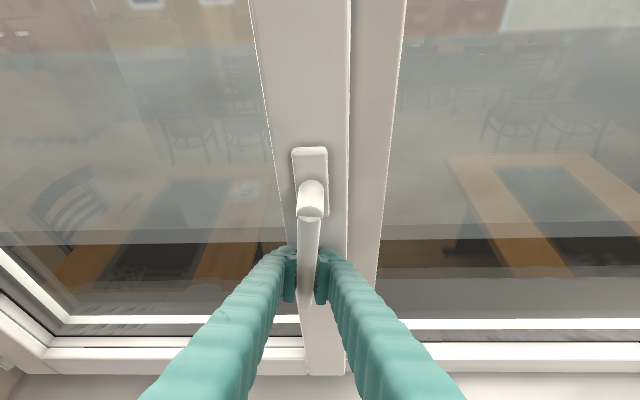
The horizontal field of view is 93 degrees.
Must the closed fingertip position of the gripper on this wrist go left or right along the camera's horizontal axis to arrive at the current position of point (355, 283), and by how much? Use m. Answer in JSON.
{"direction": "right", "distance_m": 0.038}

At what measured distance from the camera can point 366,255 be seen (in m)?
0.350

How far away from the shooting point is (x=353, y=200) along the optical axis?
30.0cm

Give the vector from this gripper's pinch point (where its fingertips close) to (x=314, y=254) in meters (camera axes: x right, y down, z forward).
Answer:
(0.009, -0.027, -0.050)

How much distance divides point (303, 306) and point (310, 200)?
12.5 cm

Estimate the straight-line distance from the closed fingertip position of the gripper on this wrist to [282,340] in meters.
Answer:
0.263

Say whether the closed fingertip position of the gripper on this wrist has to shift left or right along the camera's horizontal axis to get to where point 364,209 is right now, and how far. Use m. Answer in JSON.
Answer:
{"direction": "right", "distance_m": 0.058}

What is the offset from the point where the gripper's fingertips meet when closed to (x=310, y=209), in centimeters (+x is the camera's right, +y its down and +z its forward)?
(0.7, -6.4, -7.5)

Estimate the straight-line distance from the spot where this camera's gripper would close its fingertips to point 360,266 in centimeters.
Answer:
9.3

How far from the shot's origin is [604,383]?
0.516 meters

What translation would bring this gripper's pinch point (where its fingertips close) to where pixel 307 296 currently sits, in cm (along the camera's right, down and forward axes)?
(0.2, 1.9, -1.2)

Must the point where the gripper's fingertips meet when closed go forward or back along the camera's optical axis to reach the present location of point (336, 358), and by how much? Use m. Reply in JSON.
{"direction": "forward", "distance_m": 0.172}

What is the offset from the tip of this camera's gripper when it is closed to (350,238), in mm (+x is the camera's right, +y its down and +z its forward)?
(47, -29, 39)

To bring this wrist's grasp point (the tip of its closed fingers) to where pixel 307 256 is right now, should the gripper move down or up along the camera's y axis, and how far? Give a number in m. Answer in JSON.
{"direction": "up", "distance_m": 0.026}

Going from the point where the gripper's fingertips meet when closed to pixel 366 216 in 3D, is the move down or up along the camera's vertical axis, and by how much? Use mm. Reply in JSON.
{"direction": "up", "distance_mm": 54}

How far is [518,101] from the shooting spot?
1914 millimetres

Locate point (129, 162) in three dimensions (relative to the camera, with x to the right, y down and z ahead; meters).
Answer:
(-1.422, -0.280, 2.263)

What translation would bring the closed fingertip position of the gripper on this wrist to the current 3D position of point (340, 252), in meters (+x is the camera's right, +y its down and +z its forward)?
(0.035, -0.016, 0.020)
